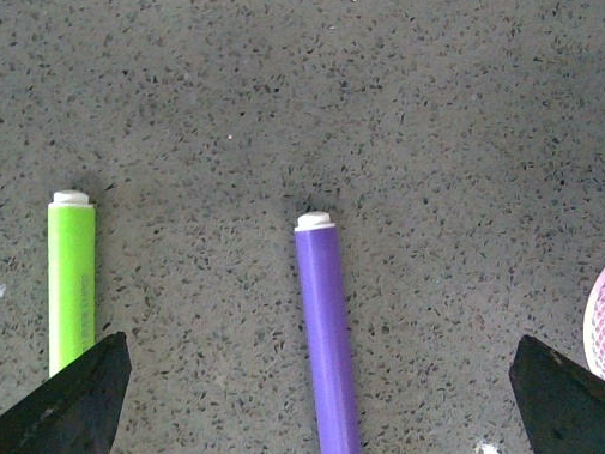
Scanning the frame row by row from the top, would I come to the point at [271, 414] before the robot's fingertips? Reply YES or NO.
NO
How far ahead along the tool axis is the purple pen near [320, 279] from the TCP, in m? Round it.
0.07
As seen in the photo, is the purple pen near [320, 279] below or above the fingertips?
above
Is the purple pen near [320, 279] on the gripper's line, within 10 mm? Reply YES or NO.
NO
